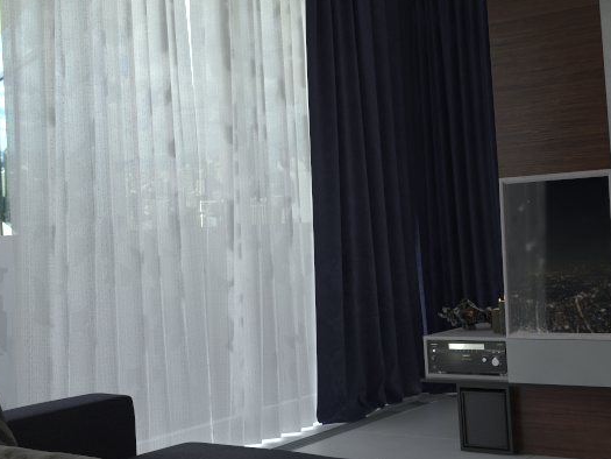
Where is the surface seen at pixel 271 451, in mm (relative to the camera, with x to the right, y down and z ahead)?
(-113, 725, 3406)

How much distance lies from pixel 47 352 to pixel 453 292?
301 cm

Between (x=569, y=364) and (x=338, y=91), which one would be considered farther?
(x=338, y=91)

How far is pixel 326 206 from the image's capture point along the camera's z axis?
18.3 feet

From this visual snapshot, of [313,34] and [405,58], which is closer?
[313,34]

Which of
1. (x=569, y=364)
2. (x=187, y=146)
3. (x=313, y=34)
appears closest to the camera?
(x=569, y=364)

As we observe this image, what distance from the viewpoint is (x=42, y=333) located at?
3.91 meters

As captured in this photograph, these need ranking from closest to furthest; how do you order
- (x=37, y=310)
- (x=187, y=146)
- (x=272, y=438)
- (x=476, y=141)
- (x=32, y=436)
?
(x=32, y=436) < (x=37, y=310) < (x=187, y=146) < (x=272, y=438) < (x=476, y=141)

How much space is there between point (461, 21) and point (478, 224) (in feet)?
4.02

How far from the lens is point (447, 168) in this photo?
248 inches

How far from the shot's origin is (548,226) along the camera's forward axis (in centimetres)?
448

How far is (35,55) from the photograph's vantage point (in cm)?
396

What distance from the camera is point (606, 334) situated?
14.2 ft

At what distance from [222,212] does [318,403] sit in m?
1.28

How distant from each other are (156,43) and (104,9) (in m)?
0.34

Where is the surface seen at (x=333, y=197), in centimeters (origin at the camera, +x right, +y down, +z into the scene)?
(15, -18, 561)

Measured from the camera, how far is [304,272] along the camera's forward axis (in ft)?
17.7

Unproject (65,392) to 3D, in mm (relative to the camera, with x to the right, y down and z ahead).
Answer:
(-936, 633, 3999)

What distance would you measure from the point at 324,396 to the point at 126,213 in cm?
175

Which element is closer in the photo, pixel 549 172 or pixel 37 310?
pixel 37 310

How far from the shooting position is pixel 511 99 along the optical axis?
4567mm

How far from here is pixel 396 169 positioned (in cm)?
616

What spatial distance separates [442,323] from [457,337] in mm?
1663
